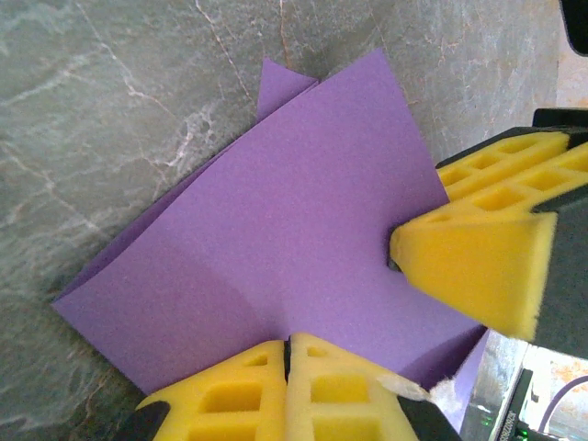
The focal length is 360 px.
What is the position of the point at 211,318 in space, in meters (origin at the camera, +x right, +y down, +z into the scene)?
(-0.017, 0.021, 0.078)

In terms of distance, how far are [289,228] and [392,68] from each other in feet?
0.264

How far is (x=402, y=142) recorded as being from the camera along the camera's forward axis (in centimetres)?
10.3

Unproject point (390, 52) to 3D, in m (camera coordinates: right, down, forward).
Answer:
(0.036, -0.061, 0.130)

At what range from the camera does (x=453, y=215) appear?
9.7 centimetres

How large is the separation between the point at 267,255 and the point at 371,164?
0.039m

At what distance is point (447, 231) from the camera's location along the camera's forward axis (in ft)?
0.299

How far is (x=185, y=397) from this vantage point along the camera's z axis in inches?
2.53

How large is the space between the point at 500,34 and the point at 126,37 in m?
0.253

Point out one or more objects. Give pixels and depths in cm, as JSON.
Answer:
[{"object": "folded purple paper", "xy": [277, 249], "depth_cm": 8.9}]

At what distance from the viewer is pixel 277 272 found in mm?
90

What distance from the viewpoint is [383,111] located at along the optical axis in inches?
3.90

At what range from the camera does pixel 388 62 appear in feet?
0.425

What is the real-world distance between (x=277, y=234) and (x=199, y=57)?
4.3cm

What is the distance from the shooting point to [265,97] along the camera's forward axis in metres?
0.087

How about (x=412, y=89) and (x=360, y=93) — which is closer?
(x=360, y=93)

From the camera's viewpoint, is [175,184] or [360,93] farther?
[360,93]

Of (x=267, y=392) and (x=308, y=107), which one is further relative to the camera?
(x=308, y=107)
